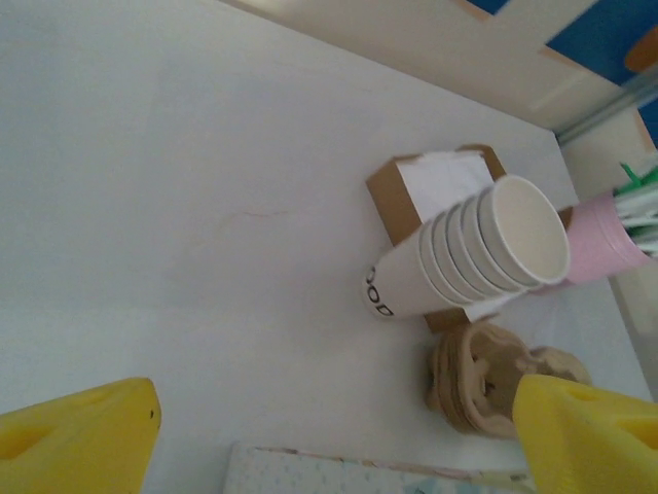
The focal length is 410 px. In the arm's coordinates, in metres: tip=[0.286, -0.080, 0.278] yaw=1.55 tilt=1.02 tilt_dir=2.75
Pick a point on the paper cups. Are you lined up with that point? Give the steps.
Paper cups: at (475, 254)
Going straight down, the gripper lands at: (156, 435)
Gap right in the picture ≈ 0.181 m
Gap up in the picture ≈ 0.121 m
Picture right, in the arm's axes = (cos(yaw), sin(yaw)) = (cos(1.55), sin(1.55)) = (0.021, 1.000)
Picture up, in the arm's axes = (-sin(yaw), cos(yaw)) = (-1.000, 0.021)
Move = gap right · picture right + gap up · picture up = 0.181 · (0.021, 1.000) + 0.121 · (-1.000, 0.021) = (-0.117, 0.184) m
Goal = tip + move = (0.286, -0.080) + (-0.117, 0.184) = (0.169, 0.104) m
Length of the move = √((-0.117)² + 0.184²) = 0.218 m
Lined up (within 0.02 m)? 0.218 ≥ 0.02, so no
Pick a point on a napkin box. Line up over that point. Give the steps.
Napkin box: at (430, 182)
Going straight down, the gripper lands at: (156, 435)
Gap right in the picture ≈ 0.258 m
Gap up in the picture ≈ 0.282 m
Picture right, in the arm's axes = (cos(yaw), sin(yaw)) = (cos(1.55), sin(1.55)) = (0.021, 1.000)
Picture up, in the arm's axes = (-sin(yaw), cos(yaw)) = (-1.000, 0.021)
Move = gap right · picture right + gap up · picture up = 0.258 · (0.021, 1.000) + 0.282 · (-1.000, 0.021) = (-0.277, 0.264) m
Goal = tip + move = (0.286, -0.080) + (-0.277, 0.264) = (0.009, 0.184) m
Length of the move = √((-0.277)² + 0.264²) = 0.383 m
Lined up before the move (within 0.02 m)? 0.383 ≥ 0.02, so no
